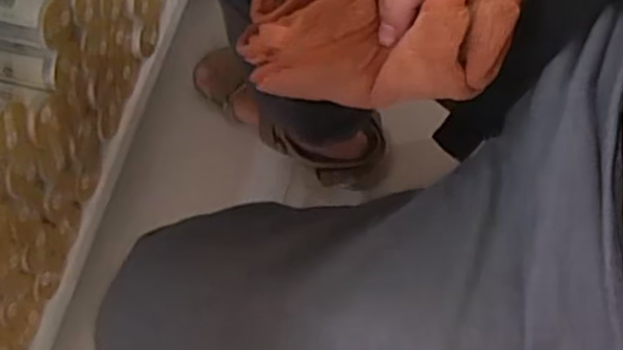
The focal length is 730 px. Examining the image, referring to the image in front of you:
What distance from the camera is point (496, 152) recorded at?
0.471m

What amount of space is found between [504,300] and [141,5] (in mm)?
520

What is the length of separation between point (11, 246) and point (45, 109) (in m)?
0.124

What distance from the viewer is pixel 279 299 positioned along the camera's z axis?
0.391m

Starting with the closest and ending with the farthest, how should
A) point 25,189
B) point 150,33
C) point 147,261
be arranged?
point 147,261, point 25,189, point 150,33

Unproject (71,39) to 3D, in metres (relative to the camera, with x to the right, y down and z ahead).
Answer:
(-0.207, -0.119, 0.661)

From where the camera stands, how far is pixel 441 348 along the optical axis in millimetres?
384

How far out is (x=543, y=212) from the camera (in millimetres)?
386

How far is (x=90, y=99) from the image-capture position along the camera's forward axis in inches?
28.52

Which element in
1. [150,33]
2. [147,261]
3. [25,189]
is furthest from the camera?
[150,33]

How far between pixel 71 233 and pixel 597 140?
0.551 m

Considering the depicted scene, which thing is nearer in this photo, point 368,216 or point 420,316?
point 420,316

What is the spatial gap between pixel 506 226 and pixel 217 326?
0.570 ft

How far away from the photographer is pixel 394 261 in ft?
1.344

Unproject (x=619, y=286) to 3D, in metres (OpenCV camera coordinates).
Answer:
(0.160, 0.058, 0.363)

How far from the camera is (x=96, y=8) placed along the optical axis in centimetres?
68.3

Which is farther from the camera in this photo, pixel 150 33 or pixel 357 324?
pixel 150 33

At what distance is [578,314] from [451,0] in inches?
6.92

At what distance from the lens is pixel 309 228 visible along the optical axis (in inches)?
16.70

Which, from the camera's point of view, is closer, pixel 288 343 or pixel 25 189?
pixel 288 343

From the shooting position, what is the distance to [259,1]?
383 millimetres

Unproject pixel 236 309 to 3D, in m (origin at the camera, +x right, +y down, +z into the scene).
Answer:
(-0.038, 0.070, 0.388)

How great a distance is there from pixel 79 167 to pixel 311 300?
41.4cm
